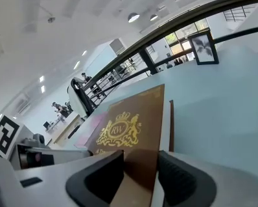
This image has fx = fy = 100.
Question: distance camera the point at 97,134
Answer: About 17.4 cm.

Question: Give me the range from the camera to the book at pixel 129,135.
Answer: About 12.9 cm.

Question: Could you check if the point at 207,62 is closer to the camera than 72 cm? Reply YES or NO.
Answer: YES.

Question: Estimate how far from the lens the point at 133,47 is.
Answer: About 73.5 cm.

